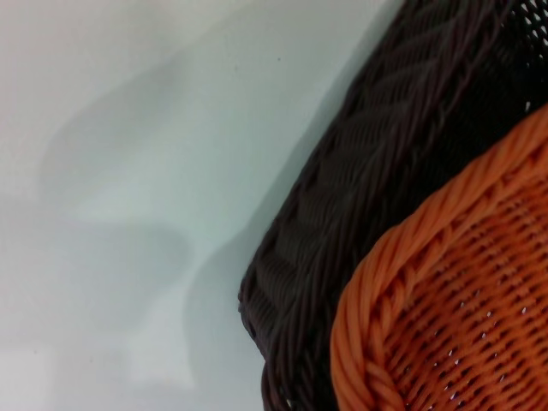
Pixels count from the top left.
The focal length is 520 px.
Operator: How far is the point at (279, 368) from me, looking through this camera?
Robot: Somewhere near 7.7 in.
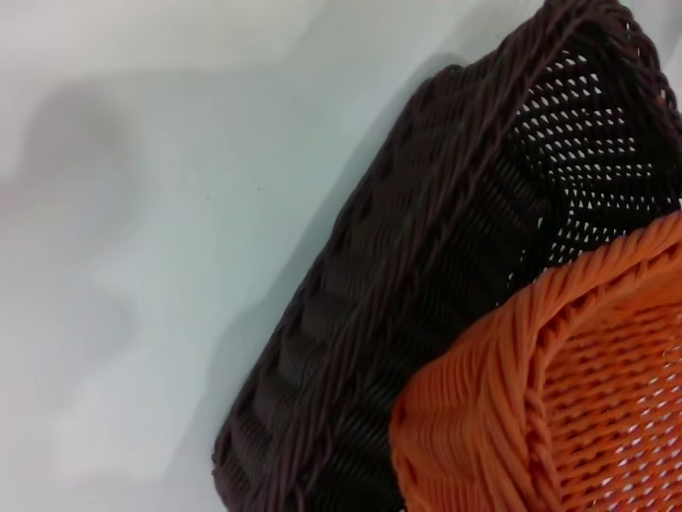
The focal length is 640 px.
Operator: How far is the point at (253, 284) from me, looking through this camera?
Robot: Somewhere near 11.7 in.
